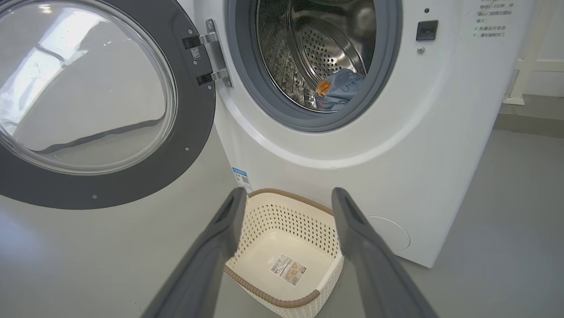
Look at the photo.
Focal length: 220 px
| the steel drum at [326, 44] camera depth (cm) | 60.8 |
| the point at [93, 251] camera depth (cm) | 66.3 |
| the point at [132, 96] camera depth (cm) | 37.8 |
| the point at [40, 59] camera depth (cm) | 29.3 |
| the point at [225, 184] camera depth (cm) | 82.5 |
